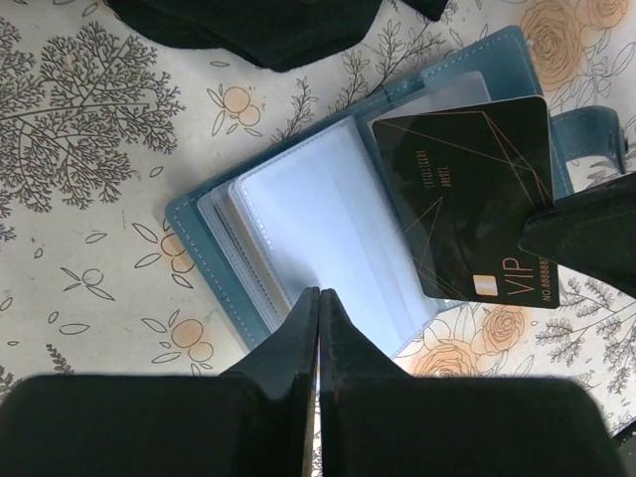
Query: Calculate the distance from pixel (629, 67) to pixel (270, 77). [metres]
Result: Best guess: 0.191m.
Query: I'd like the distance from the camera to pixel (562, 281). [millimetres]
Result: Its depth is about 227mm.
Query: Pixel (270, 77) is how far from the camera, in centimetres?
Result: It's 16.8cm away.
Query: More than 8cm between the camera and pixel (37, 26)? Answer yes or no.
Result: yes
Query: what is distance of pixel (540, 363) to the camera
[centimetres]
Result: About 23.1cm from the camera.
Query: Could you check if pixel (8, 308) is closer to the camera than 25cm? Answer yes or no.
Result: yes
